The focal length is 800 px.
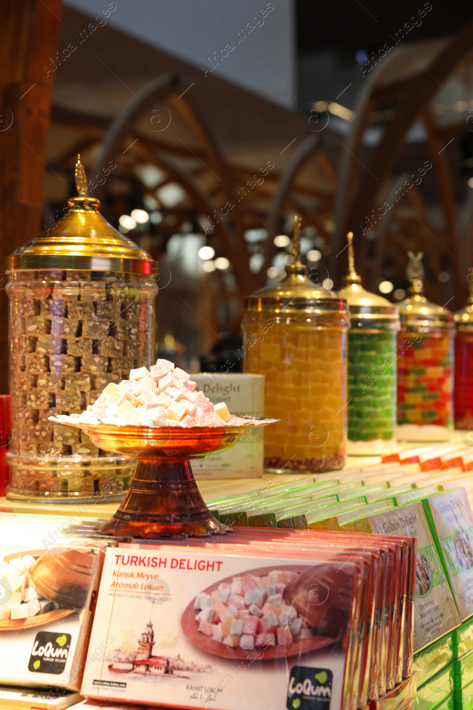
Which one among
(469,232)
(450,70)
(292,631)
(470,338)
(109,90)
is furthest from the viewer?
(469,232)

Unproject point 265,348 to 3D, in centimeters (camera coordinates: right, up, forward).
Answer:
(9, 2, 233)

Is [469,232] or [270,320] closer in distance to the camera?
[270,320]

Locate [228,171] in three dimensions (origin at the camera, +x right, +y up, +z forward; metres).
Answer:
(-0.10, 2.47, 10.76)

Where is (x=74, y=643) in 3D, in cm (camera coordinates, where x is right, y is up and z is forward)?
(-26, -46, 127)

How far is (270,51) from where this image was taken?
10578 millimetres

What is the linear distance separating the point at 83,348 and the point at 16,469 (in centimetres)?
33

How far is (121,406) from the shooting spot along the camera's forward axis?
1.42 m

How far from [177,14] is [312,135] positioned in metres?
3.24

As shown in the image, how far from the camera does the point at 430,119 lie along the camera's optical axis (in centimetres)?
1042

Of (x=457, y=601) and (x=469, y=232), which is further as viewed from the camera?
(x=469, y=232)

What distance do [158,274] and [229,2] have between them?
770 cm

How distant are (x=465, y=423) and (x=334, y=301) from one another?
4.91ft

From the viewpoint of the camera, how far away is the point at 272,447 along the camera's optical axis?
233cm

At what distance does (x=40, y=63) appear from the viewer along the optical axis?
9.82 ft

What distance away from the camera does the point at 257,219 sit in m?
16.1

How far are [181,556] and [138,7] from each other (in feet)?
30.3

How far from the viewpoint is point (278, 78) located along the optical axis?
438 inches

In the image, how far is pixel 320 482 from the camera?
2.01m

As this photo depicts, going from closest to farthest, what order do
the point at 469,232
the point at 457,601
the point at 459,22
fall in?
the point at 457,601
the point at 469,232
the point at 459,22

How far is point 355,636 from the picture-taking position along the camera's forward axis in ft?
3.92

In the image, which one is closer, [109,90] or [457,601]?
[457,601]

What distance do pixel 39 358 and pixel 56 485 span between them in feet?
0.94
